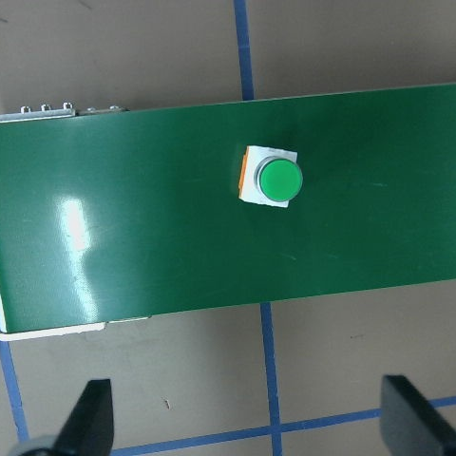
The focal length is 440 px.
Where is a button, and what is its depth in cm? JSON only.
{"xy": [270, 178], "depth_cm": 27.8}
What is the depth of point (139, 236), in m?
0.322
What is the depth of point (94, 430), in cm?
12.3
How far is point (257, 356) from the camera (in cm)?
42.2
